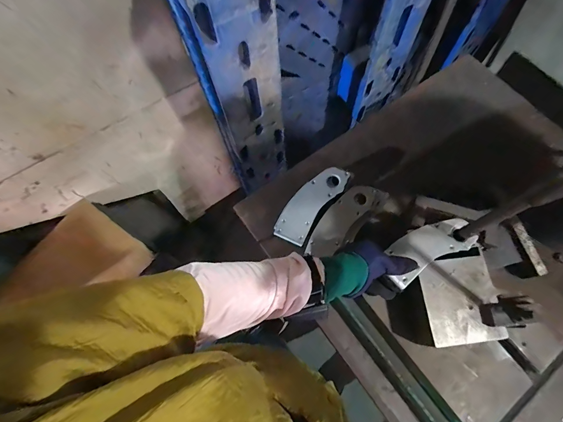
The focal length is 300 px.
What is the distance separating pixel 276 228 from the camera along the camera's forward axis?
1.928 feet

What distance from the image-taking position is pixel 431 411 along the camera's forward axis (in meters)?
0.488

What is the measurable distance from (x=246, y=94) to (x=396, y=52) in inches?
17.91

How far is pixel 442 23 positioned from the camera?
2.359 ft

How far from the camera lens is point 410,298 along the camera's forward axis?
0.565m

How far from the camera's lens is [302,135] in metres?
1.122

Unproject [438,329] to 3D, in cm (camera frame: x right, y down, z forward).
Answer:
(23.7, 17.8, 43.5)

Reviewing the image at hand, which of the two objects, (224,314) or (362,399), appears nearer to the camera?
(224,314)

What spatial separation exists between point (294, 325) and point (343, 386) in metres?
0.294

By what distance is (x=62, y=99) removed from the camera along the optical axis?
2.080 ft

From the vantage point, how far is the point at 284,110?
97.7 cm

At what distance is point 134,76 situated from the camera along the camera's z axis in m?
0.661

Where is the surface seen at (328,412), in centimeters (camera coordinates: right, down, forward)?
(5.6, 23.6, 35.4)

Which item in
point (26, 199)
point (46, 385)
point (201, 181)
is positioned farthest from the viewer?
point (201, 181)

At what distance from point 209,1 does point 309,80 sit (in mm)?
506

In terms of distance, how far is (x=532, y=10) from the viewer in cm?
95.3

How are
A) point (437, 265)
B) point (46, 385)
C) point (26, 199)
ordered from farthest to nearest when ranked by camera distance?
point (26, 199)
point (437, 265)
point (46, 385)

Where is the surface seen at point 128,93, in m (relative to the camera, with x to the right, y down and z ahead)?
(-0.330, -0.258, 0.693)

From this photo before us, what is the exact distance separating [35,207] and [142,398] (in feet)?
2.540

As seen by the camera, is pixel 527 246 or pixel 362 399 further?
pixel 362 399

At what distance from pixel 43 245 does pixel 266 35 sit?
75.9 cm

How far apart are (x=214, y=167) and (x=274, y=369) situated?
81.8 cm

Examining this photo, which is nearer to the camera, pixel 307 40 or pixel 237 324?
pixel 237 324
